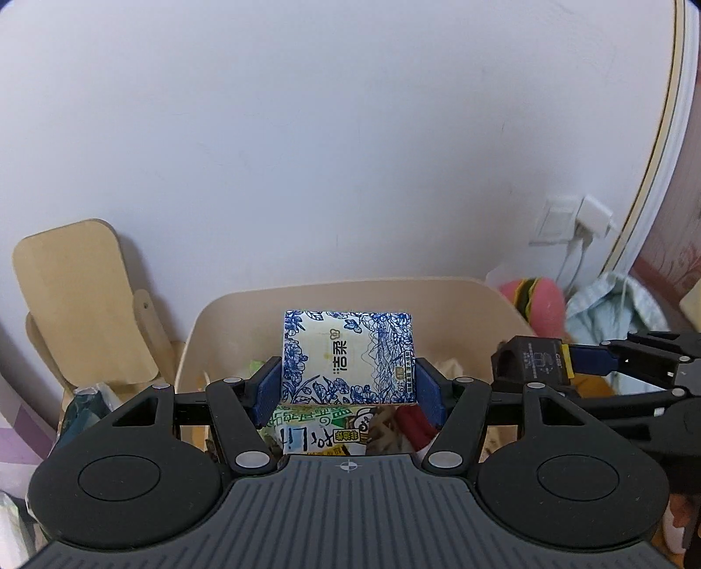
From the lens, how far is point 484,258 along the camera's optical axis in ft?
1.44

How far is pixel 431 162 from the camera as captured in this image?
0.32m

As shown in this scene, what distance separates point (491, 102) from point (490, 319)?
235mm

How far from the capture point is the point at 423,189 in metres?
0.34

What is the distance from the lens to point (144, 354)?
272 mm

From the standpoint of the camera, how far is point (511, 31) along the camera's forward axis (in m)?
0.24

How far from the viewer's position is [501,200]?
0.38 metres

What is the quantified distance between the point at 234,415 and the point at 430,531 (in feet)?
0.19

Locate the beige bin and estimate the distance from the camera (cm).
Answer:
(245, 306), 28.2 cm

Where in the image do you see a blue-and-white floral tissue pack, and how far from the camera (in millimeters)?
[348, 357], 134 millimeters

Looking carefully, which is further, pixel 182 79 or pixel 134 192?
pixel 134 192

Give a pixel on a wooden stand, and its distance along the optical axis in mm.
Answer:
(74, 296), 221 mm

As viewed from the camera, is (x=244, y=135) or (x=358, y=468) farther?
(x=244, y=135)

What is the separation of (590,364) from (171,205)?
0.35 metres

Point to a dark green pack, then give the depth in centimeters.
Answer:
[84,409], 20.6 centimeters

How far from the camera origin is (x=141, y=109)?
0.656 feet

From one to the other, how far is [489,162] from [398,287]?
18.9 centimetres

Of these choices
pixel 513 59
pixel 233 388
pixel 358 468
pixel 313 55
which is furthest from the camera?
pixel 513 59

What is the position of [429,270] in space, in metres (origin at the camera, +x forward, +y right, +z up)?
(0.417, 0.103, 0.012)

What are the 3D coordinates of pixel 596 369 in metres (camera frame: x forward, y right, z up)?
(0.165, 0.162, -0.059)

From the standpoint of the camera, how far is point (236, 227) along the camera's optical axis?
29.7 centimetres
